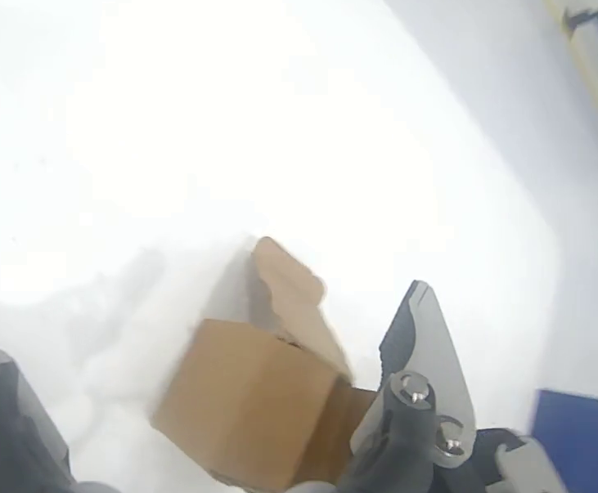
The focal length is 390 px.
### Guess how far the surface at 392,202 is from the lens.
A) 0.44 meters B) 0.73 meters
A

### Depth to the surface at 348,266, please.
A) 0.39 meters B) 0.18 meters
A

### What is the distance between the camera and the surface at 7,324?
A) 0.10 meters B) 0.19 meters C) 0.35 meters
B

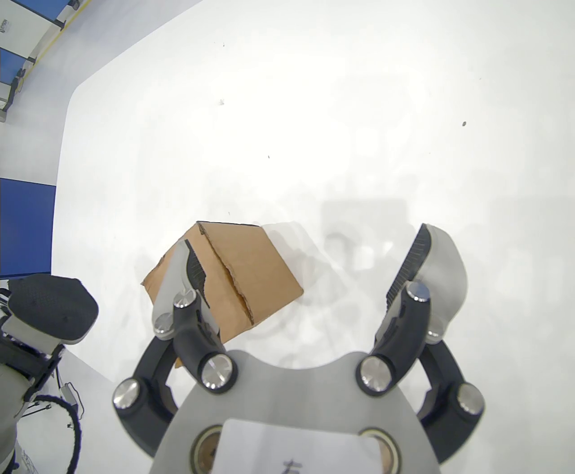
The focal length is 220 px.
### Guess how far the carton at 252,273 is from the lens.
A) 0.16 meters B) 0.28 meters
A

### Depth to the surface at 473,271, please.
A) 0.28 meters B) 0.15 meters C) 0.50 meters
B

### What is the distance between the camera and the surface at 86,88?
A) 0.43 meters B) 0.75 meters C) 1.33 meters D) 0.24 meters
A

